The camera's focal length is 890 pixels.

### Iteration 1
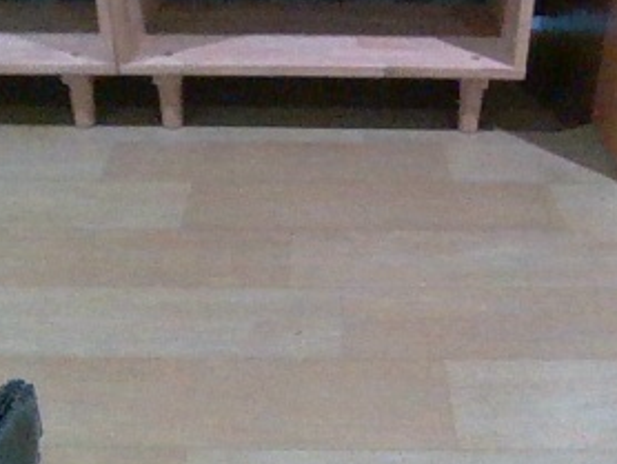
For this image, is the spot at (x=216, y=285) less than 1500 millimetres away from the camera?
Yep
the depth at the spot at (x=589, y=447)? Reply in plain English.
806 millimetres from the camera.
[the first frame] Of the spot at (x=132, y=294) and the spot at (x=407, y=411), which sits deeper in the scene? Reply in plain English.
I'd go with the spot at (x=132, y=294).

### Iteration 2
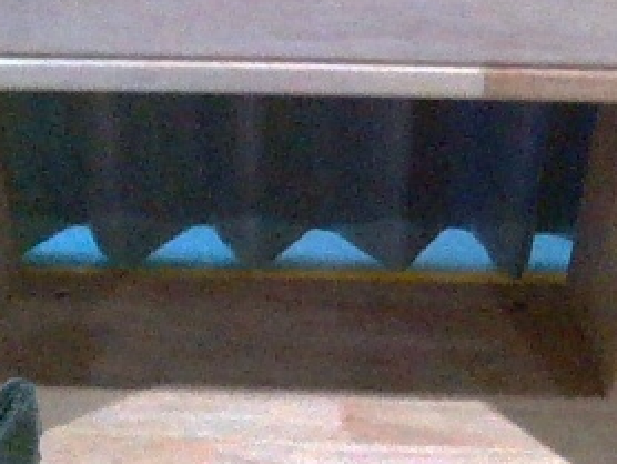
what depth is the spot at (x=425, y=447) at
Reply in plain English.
The spot at (x=425, y=447) sits about 687 millimetres away.

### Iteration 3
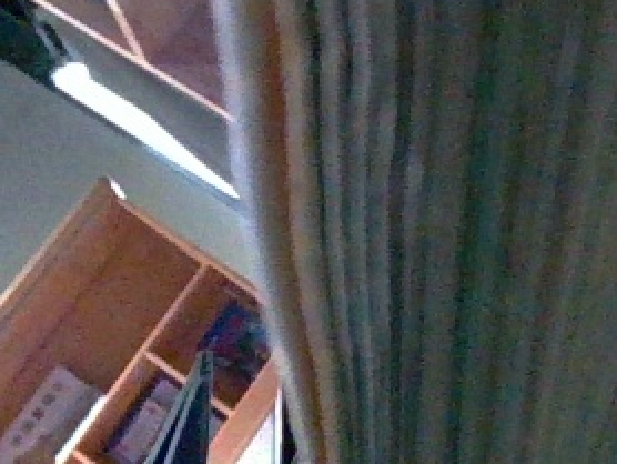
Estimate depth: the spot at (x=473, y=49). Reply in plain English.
It's roughly 54 millimetres from the lens.
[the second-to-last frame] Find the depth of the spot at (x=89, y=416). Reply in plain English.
Looks like 725 millimetres.
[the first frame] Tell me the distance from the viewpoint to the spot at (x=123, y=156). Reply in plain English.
I'd say 1262 millimetres.
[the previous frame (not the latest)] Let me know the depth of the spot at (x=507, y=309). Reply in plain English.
836 millimetres from the camera.
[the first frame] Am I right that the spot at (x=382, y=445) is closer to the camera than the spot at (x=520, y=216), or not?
Yep
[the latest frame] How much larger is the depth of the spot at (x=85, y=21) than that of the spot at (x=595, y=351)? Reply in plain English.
About 769 millimetres.
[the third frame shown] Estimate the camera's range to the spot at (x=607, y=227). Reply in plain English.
57 millimetres or so.
